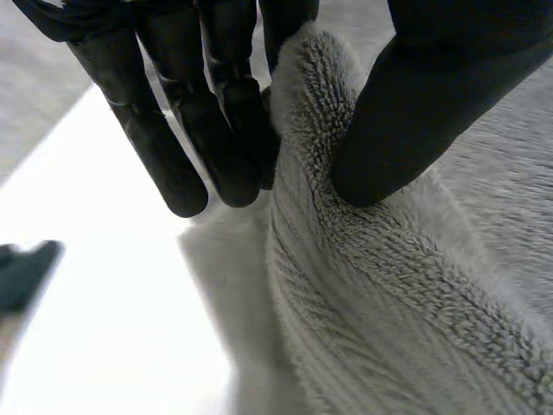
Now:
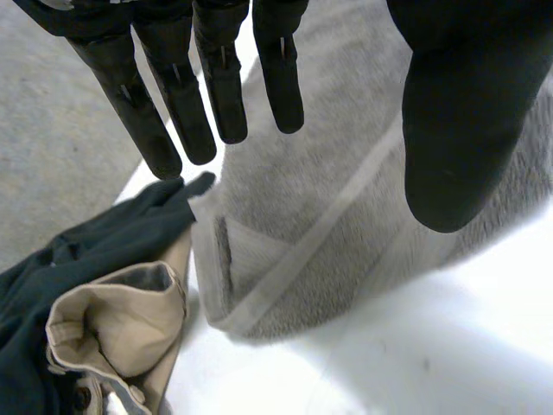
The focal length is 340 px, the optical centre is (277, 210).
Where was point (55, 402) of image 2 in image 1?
out of view
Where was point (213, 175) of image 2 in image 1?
[62, 245]
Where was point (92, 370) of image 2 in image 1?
out of view
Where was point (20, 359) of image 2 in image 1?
out of view
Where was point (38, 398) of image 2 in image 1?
out of view
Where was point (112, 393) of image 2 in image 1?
out of view
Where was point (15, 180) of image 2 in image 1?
out of view
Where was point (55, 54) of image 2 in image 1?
out of view
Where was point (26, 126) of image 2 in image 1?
out of view
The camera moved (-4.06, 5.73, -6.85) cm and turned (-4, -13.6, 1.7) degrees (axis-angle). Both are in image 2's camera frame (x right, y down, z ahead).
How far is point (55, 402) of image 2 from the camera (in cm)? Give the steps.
Match in image 1: out of view, so can't triangulate
Estimated depth ≈ 24.2 cm
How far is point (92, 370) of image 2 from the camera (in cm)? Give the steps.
Match in image 1: out of view, so can't triangulate
Estimated depth ≈ 24.1 cm
